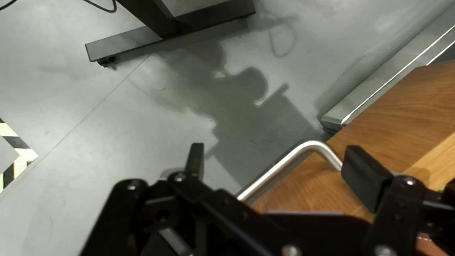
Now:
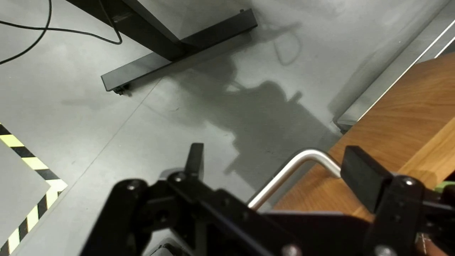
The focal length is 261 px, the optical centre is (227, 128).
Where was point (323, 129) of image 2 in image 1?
[306, 124]
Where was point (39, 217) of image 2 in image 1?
[5, 187]
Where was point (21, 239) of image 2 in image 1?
out of view
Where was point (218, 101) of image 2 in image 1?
[206, 86]
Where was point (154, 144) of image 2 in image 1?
[136, 122]
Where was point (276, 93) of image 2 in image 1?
[264, 83]
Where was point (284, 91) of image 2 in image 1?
[272, 82]
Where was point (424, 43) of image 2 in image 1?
[413, 52]
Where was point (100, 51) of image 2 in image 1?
[85, 17]
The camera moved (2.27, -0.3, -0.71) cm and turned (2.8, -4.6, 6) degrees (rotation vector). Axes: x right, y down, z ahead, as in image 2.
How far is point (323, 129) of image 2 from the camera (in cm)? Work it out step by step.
Same point in image 1: (306, 124)
Lens distortion: small
Without the rotation = (306, 124) rotated by (-2.8, 4.6, -6) degrees = (329, 127)
Parallax in x = 329 − 323 = 6 px, too small to triangulate
Depth by eye ≈ 96.6 cm
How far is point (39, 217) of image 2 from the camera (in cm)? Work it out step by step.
Same point in image 1: (5, 187)
Lens distortion: small
Without the rotation = (5, 187) rotated by (-2.8, 4.6, -6) degrees = (44, 217)
Parallax in x = 44 − 39 = 5 px, too small to triangulate
Depth by eye ≈ 113.6 cm
